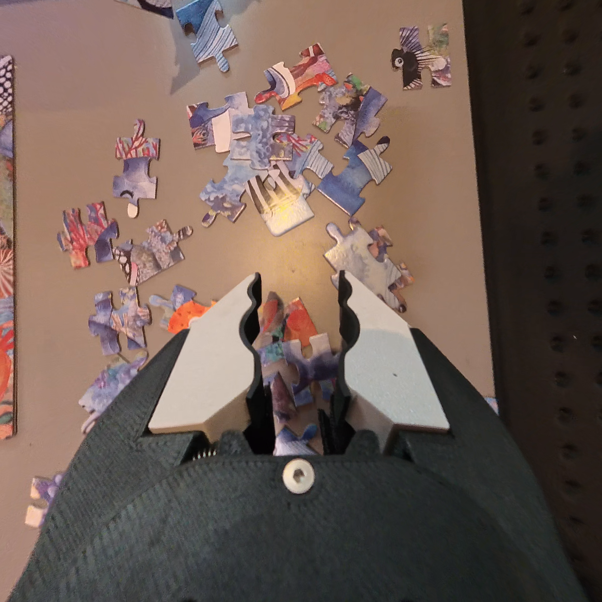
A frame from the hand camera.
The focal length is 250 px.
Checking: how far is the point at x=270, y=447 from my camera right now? ~18.2 cm
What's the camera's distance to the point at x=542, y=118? ~15.9 cm
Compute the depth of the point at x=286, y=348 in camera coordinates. ~18.4 cm
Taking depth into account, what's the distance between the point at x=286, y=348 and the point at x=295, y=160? ~13.9 cm
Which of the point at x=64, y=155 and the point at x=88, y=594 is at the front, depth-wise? the point at x=88, y=594
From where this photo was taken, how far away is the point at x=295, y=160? ~18.8 cm
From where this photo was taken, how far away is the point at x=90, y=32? ~20.0 cm
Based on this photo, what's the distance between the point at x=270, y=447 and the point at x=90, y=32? ~35.1 cm
